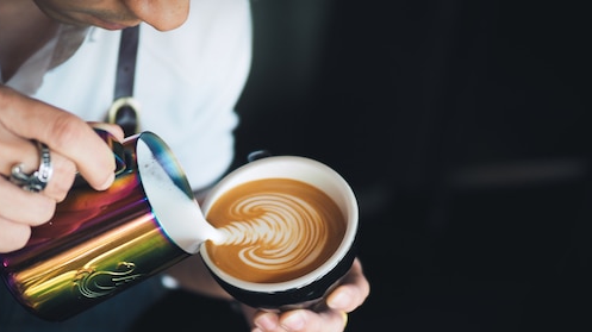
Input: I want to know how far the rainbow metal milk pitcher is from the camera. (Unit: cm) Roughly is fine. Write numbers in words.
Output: fifty centimetres
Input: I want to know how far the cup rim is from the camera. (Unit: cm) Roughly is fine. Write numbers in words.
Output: fifty-five centimetres
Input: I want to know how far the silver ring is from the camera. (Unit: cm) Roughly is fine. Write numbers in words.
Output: forty-six centimetres
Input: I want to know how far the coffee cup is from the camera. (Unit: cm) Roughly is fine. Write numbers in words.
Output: fifty-six centimetres
